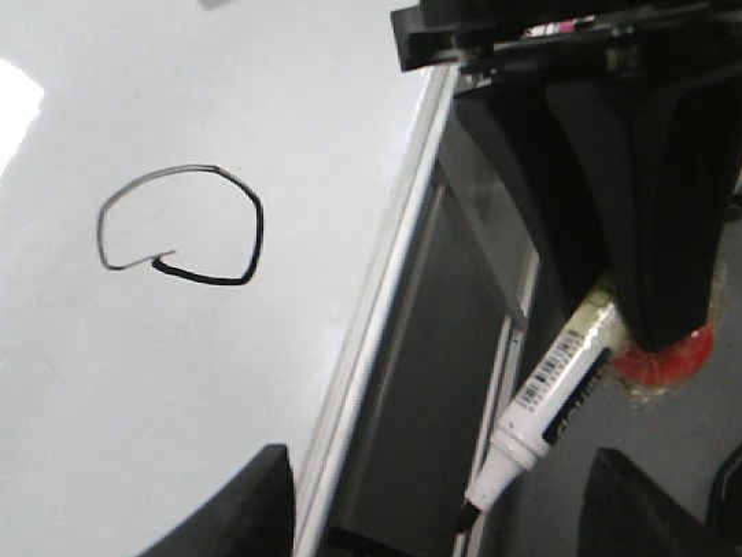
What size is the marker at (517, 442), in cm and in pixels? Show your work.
True size ≈ 7.1 cm
Edges: (456, 530), (615, 306)
Size in pixels = sqrt((615 - 456)^2 + (530 - 306)^2) = 275 px
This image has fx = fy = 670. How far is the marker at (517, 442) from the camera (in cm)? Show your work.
Depth = focal length * true size / size in pixels = 670 * 7.1 / 275 = 17.3 cm
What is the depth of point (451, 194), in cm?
60.7
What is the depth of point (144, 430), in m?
0.325
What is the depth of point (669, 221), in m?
0.156
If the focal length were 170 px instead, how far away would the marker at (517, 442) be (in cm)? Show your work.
Depth = focal length * true size / size in pixels = 170 * 7.1 / 275 = 4.4 cm
